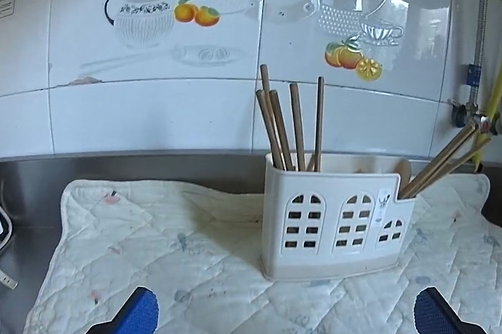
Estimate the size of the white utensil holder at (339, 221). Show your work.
Physical size ≈ 15.5 cm
Edges: (337, 277), (339, 155)
Size in the image = √((339 - 337)² + (277 - 155)²) = 122 px
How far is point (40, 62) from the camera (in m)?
0.347
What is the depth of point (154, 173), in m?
0.445
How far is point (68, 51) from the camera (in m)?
0.354
